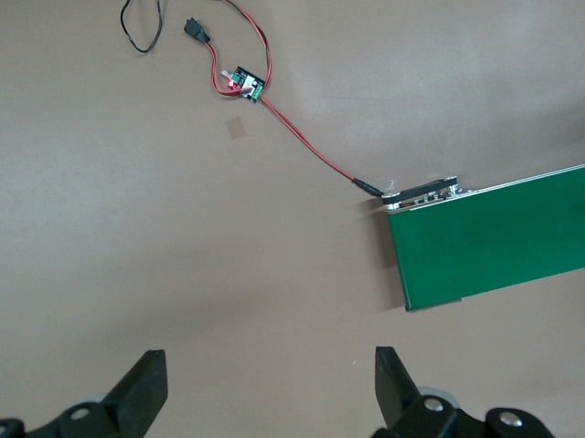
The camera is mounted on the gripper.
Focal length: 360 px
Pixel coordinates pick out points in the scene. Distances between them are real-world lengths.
What distance separates pixel 401,226 from pixel 416,276?
approx. 8cm
Estimate depth: pixel 314,69.
approx. 53cm
Looking at this photo, what's the depth of pixel 364,35?
approx. 53cm
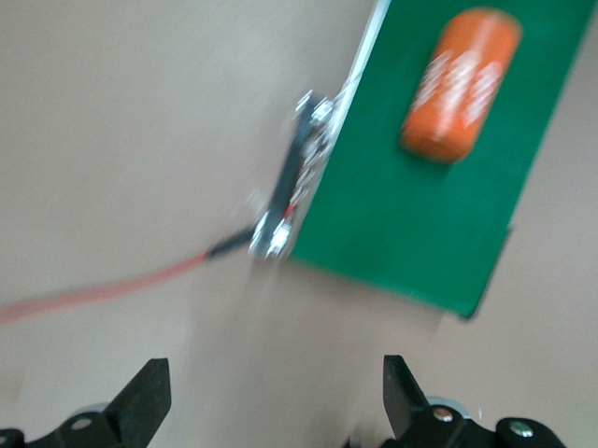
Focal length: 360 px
What distance separates pixel 179,255 from pixel 320,177?
approx. 14cm
Estimate depth: pixel 543,196.
approx. 35cm
Looking at this photo, what's the depth of pixel 293,375?
approx. 33cm
